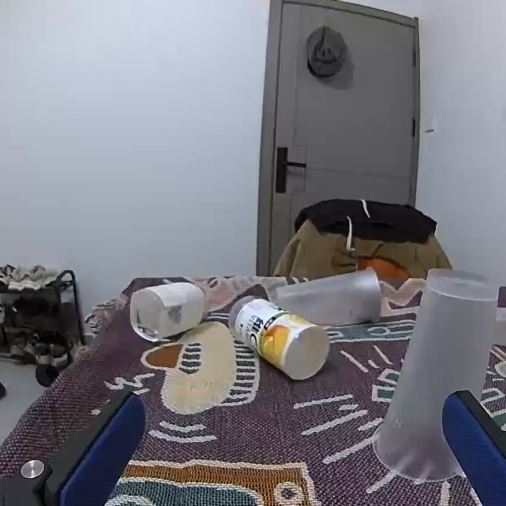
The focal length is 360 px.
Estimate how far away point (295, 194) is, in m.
1.820
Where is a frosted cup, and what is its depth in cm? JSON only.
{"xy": [438, 378], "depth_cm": 22.3}
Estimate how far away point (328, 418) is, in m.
0.316
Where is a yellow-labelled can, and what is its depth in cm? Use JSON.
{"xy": [280, 338], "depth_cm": 37.1}
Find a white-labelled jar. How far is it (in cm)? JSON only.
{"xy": [167, 308], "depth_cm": 42.3}
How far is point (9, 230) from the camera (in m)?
1.550
